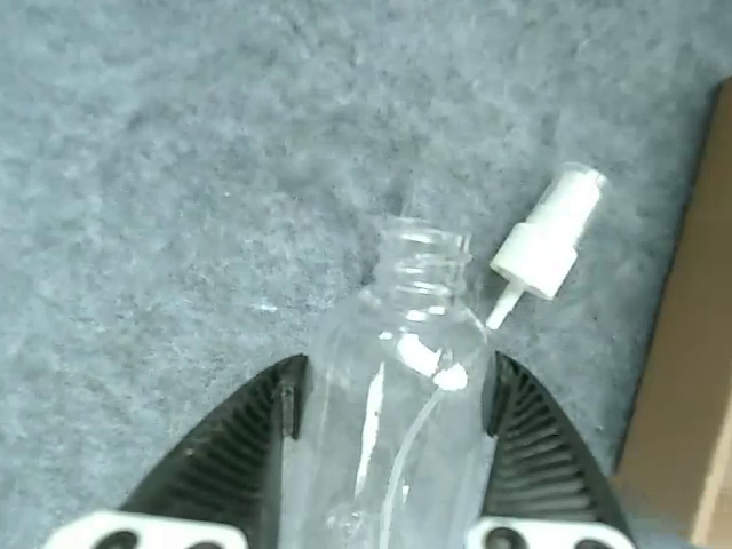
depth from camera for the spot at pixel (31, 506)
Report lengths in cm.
Around 17.0 cm
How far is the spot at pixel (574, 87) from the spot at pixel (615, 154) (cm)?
Around 2.7 cm
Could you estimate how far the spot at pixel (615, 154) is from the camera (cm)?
Around 17.8 cm
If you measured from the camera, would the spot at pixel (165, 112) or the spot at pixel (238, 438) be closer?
The spot at pixel (238, 438)
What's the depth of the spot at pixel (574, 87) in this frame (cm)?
Around 17.2 cm
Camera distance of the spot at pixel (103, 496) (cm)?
Around 17.3 cm
